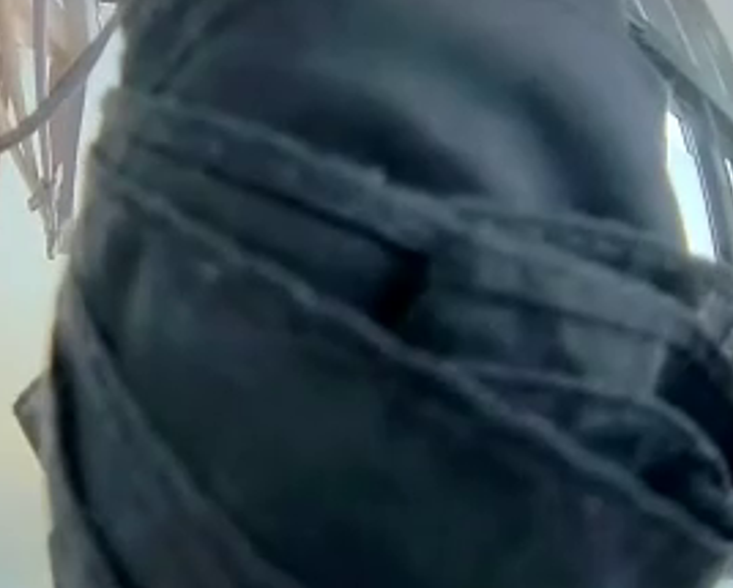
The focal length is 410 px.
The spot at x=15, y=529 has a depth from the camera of 412 mm.
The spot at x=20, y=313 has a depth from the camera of 487 mm.
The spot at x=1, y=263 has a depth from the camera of 488 mm.
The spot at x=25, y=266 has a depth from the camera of 503 mm.
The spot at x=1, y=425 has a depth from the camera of 441 mm.
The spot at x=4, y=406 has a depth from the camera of 448 mm.
